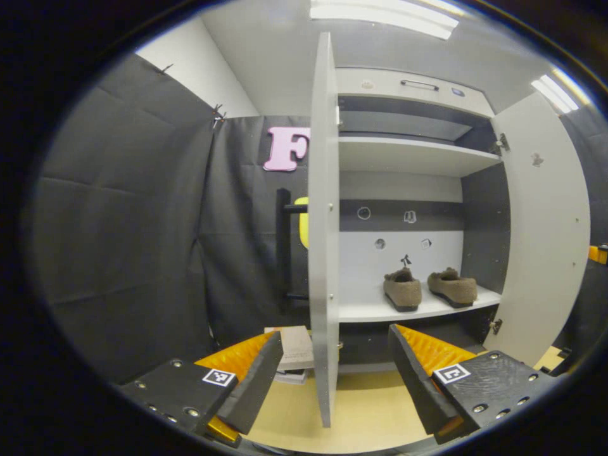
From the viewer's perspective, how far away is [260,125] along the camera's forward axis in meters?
1.151

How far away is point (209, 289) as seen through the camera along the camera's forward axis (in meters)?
1.003

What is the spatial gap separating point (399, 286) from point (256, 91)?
308.7 centimetres

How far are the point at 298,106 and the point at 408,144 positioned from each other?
294.4cm

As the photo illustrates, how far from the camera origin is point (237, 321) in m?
1.008

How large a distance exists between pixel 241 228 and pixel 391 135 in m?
0.877

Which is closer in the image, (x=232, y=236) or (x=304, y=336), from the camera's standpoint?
(x=304, y=336)

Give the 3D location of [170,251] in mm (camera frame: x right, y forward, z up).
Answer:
(-629, 794, -119)

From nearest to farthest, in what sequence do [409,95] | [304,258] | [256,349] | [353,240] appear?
1. [256,349]
2. [409,95]
3. [353,240]
4. [304,258]

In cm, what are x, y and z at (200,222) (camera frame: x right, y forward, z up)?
(-58.5, 103.4, 3.7)

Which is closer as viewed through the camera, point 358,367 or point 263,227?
point 358,367

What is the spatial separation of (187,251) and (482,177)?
1311 mm

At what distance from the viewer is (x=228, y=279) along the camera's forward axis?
101.9cm

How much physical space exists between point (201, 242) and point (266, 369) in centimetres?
107.5

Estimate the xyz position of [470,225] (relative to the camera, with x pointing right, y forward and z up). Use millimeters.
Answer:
(600, 555, 14)

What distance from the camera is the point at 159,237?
73.2 cm

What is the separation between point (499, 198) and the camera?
38.4cm

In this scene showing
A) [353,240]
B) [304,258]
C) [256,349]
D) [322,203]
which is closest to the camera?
[256,349]

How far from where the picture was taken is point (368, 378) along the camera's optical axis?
450 millimetres

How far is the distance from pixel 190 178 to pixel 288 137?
2.156 feet

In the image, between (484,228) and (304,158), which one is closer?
(484,228)

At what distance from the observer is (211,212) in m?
1.047

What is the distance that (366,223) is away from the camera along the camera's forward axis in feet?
2.272
